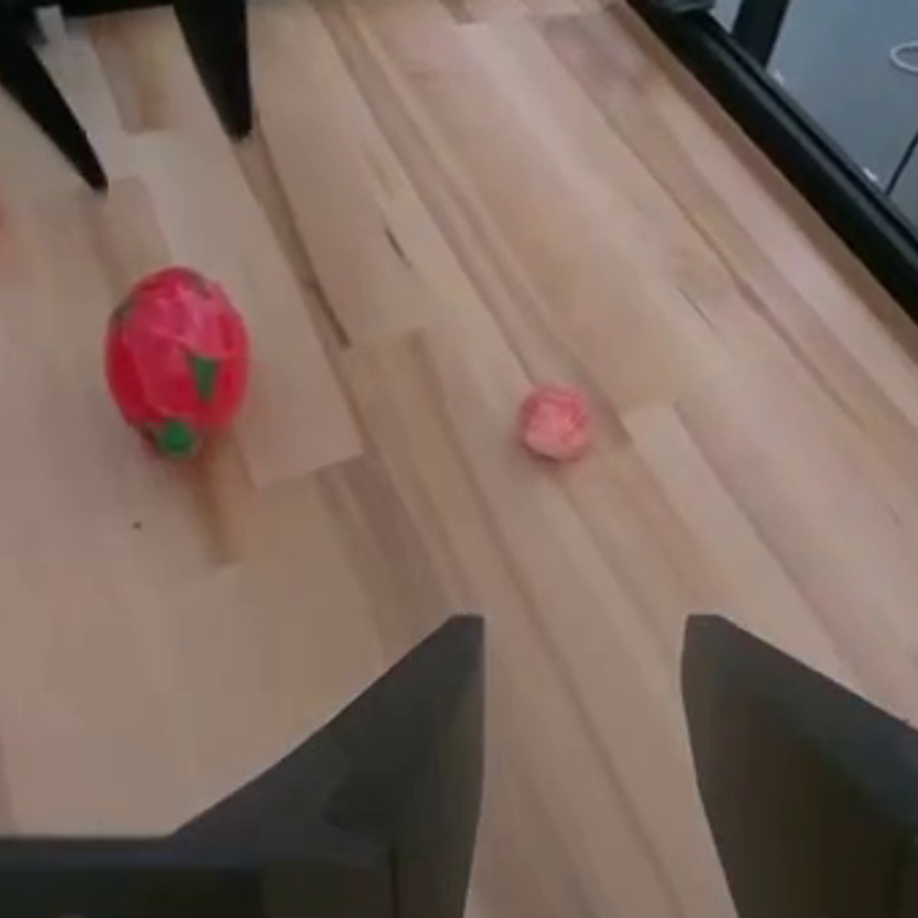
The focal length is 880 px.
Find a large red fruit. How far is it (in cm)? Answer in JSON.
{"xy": [180, 339], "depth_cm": 28.5}
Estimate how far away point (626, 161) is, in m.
0.434
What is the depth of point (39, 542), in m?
0.288
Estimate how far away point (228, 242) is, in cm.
37.3
